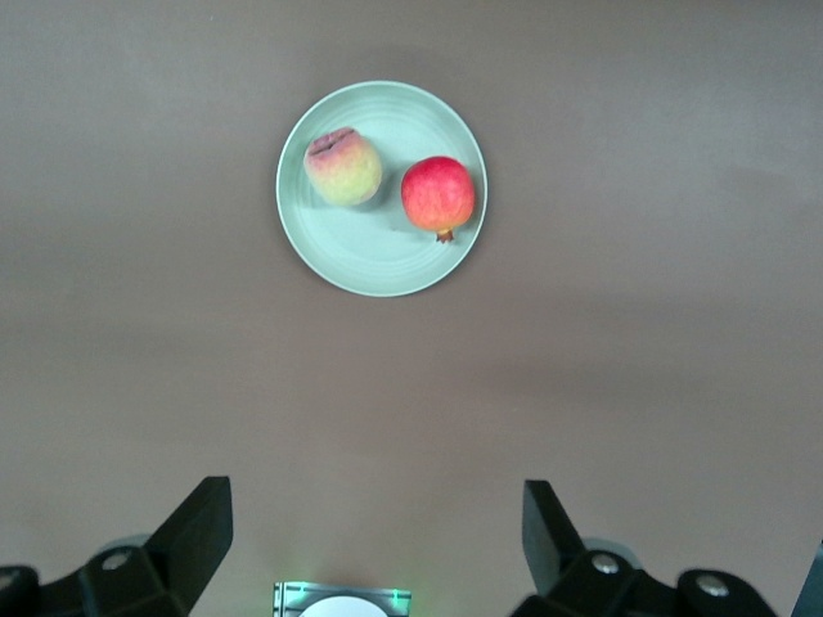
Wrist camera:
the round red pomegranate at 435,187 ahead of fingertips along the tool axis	0.34 meters.
